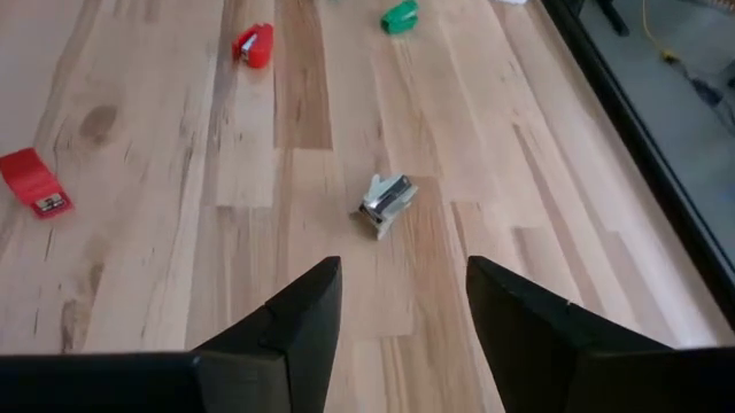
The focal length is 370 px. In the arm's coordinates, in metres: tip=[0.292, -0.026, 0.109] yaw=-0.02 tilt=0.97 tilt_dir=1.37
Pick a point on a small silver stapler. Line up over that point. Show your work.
Small silver stapler: at (385, 203)
Where the gripper would land: (339, 357)
Gap right in the image ≈ 0.021 m
Gap up in the image ≈ 0.090 m
Image right, in the arm's axes = (cos(yaw), sin(yaw)) = (cos(-0.02), sin(-0.02)) = (1.000, -0.020)
Image up, in the arm's axes = (-sin(yaw), cos(yaw)) = (0.020, 1.000)
Move = gap right * image right + gap up * image up = 0.021 * (1.000, -0.020) + 0.090 * (0.020, 1.000) = (0.023, 0.090) m
Target = tip + move = (0.292, -0.026) + (0.023, 0.090) = (0.315, 0.064) m
Length of the move = sqrt(0.023^2 + 0.090^2) = 0.093 m
Lined up to begin with (within 0.02 m)? 0.093 >= 0.02, so no
